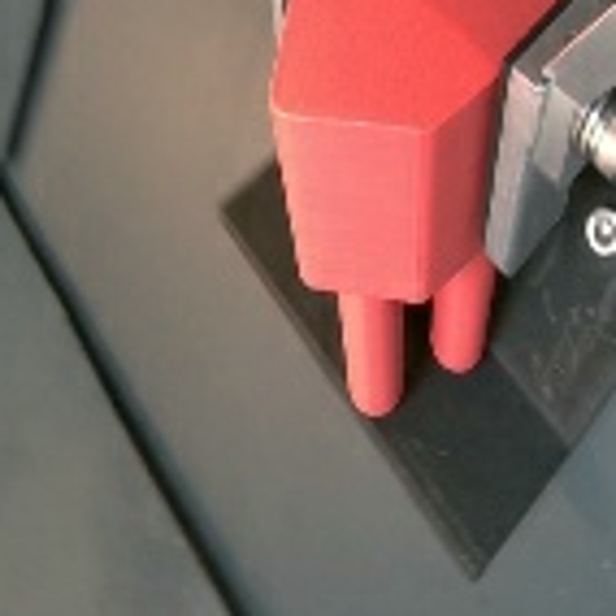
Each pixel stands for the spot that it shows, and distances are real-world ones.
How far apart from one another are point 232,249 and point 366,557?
0.346 ft

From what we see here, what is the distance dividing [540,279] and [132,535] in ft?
0.663

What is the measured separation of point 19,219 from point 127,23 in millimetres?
120

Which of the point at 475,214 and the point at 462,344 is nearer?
the point at 475,214

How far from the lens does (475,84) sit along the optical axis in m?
0.109

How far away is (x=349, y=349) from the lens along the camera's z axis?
0.597 ft

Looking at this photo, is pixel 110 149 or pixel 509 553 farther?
pixel 110 149

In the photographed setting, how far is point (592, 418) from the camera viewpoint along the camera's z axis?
0.622 feet

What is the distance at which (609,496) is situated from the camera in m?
0.196

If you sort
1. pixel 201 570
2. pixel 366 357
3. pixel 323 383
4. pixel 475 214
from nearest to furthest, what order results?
1. pixel 475 214
2. pixel 366 357
3. pixel 323 383
4. pixel 201 570

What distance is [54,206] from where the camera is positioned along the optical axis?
358 millimetres

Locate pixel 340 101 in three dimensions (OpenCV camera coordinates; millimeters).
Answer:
(5, -25, 109)

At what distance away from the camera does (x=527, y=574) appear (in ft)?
0.707

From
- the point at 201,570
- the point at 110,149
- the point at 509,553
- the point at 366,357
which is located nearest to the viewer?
the point at 366,357

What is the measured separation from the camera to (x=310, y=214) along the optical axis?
0.125m

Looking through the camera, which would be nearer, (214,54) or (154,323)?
(214,54)

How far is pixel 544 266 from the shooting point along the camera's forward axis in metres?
0.192

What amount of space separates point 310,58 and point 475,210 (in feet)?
0.138

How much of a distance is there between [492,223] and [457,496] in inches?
3.26

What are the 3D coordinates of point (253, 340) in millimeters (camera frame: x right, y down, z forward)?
(-21, 10, 280)

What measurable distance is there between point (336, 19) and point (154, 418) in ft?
0.775

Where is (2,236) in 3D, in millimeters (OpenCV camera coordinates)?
(-158, -29, 368)

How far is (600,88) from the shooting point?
0.091 metres
